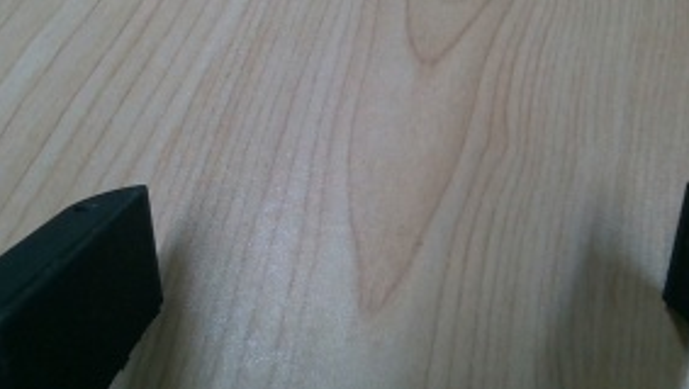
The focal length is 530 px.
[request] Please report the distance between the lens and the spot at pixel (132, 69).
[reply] 16.7 centimeters
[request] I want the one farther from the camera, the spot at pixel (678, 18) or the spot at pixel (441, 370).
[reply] The spot at pixel (678, 18)
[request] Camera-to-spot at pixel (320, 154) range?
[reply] 15.5 centimeters
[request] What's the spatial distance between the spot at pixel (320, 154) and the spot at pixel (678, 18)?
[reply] 13.2 centimeters
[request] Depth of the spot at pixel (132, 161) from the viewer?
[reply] 15.5 centimeters
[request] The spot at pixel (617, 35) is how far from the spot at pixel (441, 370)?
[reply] 12.5 centimeters
